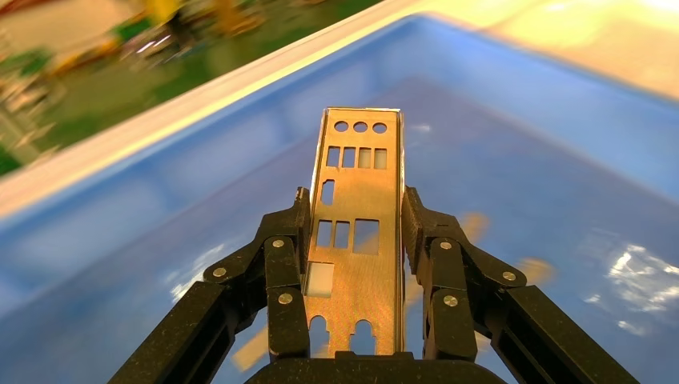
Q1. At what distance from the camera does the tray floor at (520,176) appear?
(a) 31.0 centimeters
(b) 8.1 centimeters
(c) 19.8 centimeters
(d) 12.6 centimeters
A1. (a)

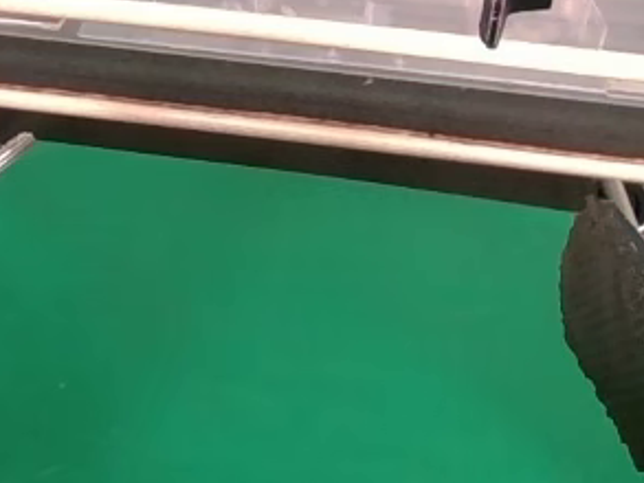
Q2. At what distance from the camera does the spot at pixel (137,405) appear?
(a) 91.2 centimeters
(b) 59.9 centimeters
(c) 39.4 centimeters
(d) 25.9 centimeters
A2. (b)

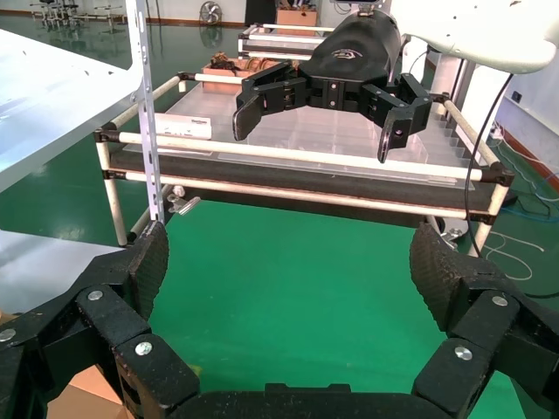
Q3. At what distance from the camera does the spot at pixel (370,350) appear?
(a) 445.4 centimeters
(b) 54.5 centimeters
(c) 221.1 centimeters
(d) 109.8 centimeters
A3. (b)

